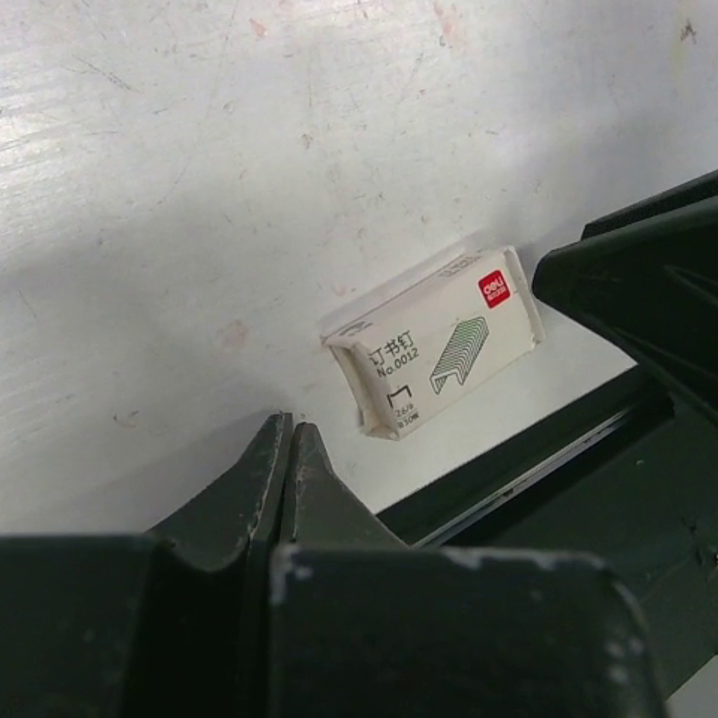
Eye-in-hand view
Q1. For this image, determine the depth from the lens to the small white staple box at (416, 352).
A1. 15 centimetres

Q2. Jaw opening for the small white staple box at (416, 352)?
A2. 3 centimetres

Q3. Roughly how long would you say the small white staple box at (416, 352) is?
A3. 6 centimetres

